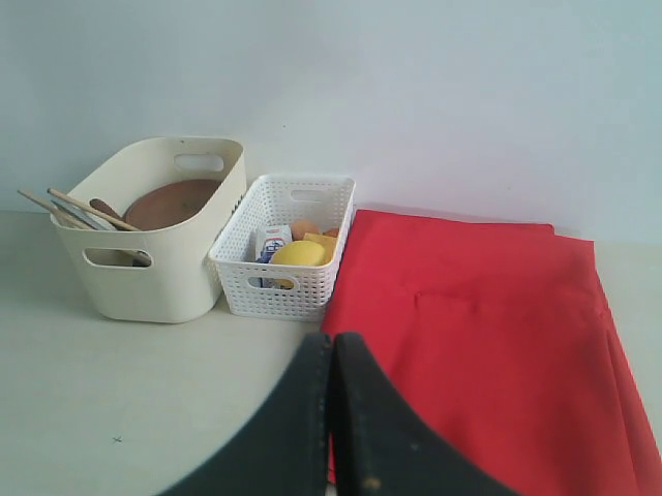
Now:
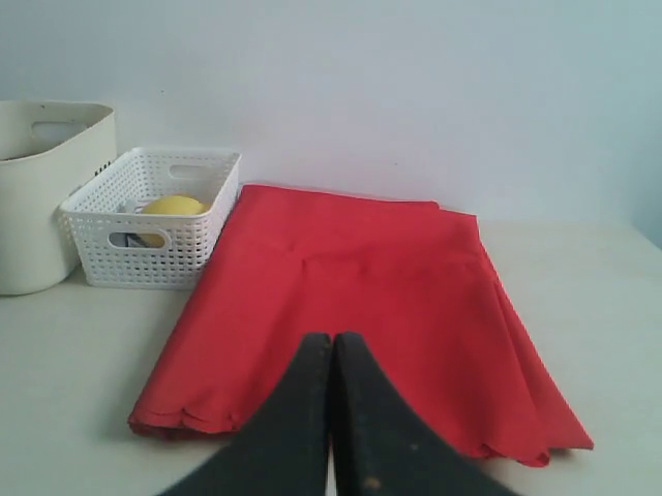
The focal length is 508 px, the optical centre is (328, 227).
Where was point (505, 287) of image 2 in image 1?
[619, 331]
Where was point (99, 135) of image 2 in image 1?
[234, 179]
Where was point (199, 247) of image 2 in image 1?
[322, 290]
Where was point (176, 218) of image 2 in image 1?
[303, 268]
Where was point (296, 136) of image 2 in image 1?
[407, 164]
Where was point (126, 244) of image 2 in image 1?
[262, 285]
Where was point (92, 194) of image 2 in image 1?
[231, 233]
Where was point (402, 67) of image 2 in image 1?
[519, 99]
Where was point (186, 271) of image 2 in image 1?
[312, 307]
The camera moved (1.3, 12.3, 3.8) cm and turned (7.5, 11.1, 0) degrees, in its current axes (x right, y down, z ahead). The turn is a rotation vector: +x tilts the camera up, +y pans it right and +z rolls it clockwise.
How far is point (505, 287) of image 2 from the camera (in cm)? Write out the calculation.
Same point in image 1: (619, 331)
Lens distortion: small
With the camera's turn undone = (619, 331) rotated by (-7.5, -11.1, 0) degrees = (507, 390)
Disparity in y = 390 - 287 = 103 px
Pixels from centre = 390 - 227 = 163 px
Depth = (focal length × move down - pixels from centre × move ahead) / disparity = (508 × 12.3 - 163 × 3.8) / 103 = (6248.4 - 619.4) / 103 = 5629 / 103 = 54.7 cm
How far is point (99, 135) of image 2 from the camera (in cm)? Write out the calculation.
Same point in image 1: (234, 179)
Lens distortion: small
With the camera's turn undone = (234, 179) rotated by (-7.5, -11.1, 0) degrees = (128, 245)
Disparity in y = 245 - 135 = 110 px
Pixels from centre = 245 - 227 = 18 px
Depth = (focal length × move down - pixels from centre × move ahead) / disparity = (508 × 12.3 - 18 × 3.8) / 110 = (6248.4 - 68.4) / 110 = 6180 / 110 = 56.2 cm
